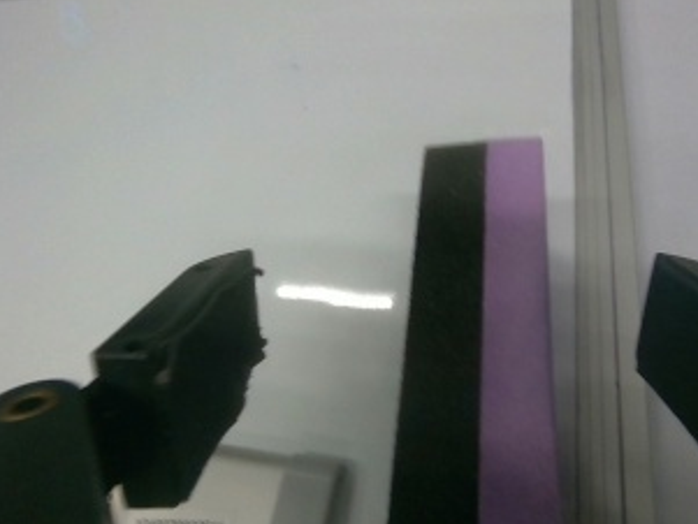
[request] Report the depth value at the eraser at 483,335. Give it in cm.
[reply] 9.6 cm
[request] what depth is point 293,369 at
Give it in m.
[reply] 0.159 m
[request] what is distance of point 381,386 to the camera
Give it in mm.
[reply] 149 mm
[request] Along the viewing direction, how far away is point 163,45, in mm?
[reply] 261 mm
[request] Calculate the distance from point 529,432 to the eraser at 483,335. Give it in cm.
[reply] 2.0 cm
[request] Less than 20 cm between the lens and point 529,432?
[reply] yes
